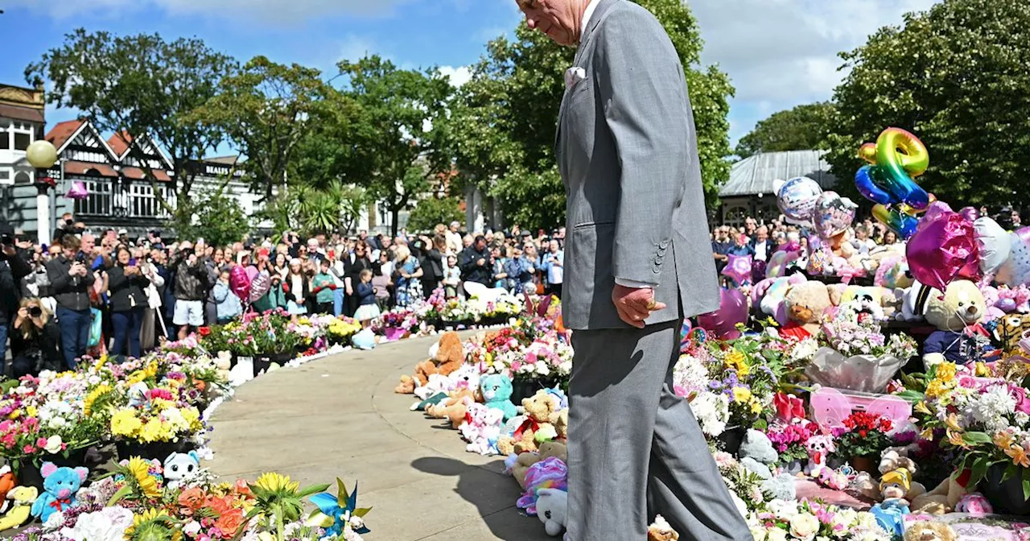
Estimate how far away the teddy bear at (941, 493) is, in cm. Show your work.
Edges: (912, 509), (971, 474)
True size ≈ 29.5 cm
Size in pixels = √((971 − 912)² + (509 − 474)²) = 69 px
Focal length ≈ 800 px
Distance = focal length × true size / size in pixels = 800 × 29.5 / 69 = 342.0 cm
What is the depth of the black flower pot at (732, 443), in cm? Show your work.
Edges: (742, 426), (729, 453)
True size ≈ 15.5 cm
Size in pixels = √((742 − 729)² + (453 − 426)²) = 30 px
Distance = focal length × true size / size in pixels = 800 × 15.5 / 30 = 413.3 cm
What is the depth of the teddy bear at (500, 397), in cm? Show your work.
Edges: (495, 374), (505, 421)
True size ≈ 33.0 cm
Size in pixels = √((505 − 495)² + (421 − 374)²) = 48 px
Distance = focal length × true size / size in pixels = 800 × 33.0 / 48 = 550.0 cm
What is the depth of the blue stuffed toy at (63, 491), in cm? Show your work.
Edges: (55, 465), (42, 522)
True size ≈ 27.3 cm
Size in pixels = √((55 − 42)² + (522 − 465)²) = 58 px
Distance = focal length × true size / size in pixels = 800 × 27.3 / 58 = 376.6 cm
